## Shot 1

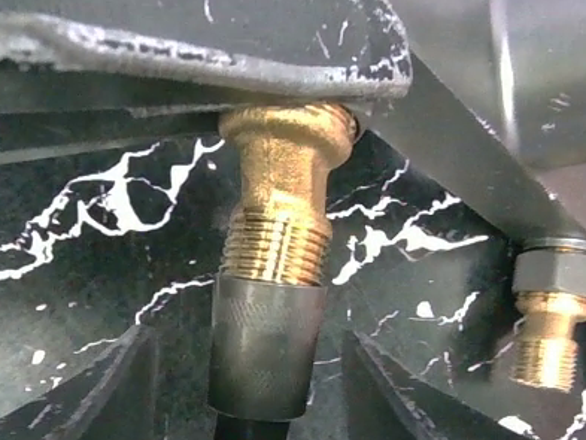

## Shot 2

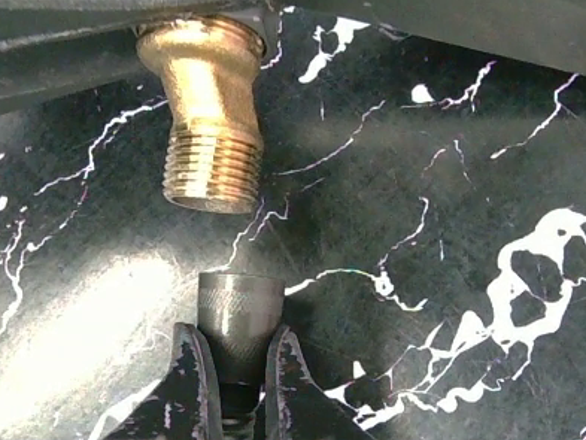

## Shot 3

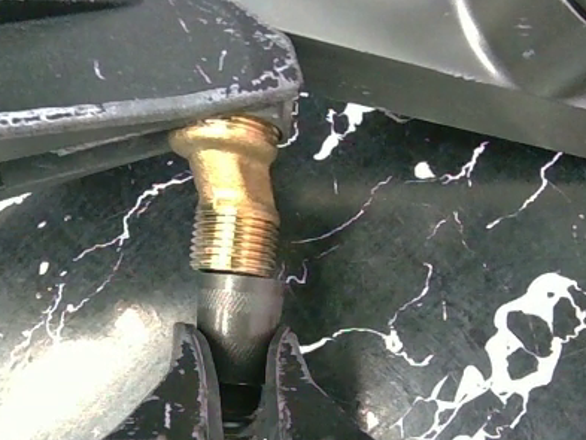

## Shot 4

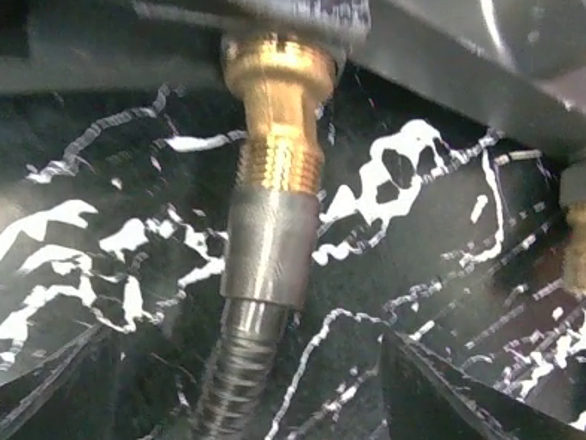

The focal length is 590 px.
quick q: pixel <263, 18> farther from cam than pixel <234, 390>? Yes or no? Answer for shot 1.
no
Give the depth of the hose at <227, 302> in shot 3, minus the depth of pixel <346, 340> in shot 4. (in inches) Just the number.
-2.8
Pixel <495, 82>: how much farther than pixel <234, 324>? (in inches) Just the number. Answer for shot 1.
1.4
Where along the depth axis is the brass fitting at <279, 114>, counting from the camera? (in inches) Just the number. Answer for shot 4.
5.1
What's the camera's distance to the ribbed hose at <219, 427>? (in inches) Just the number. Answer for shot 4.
5.1
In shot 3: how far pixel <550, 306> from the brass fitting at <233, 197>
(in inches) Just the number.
4.6
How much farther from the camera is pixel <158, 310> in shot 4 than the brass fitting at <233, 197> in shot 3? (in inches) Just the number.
2.1
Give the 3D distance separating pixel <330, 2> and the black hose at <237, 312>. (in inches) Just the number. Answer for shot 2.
2.9
